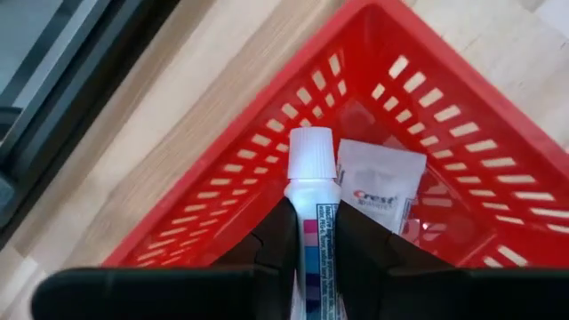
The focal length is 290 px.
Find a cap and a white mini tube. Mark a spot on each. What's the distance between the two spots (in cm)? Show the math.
Cap: at (311, 155), depth ≈ 9.9 cm
White mini tube: at (313, 192), depth ≈ 9.3 cm
Gap in the image plane ≈ 1.2 cm
Depth gap = 9.9 - 9.3 = 0.6 cm
Distance = √(gap in the image plane² + depth gap²) = √(1.2² + 0.6²) = 1.3 cm
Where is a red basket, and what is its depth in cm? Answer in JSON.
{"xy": [376, 83], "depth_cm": 10.8}
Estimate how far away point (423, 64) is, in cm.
7.9
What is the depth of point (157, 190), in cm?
15.4
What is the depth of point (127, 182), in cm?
15.7
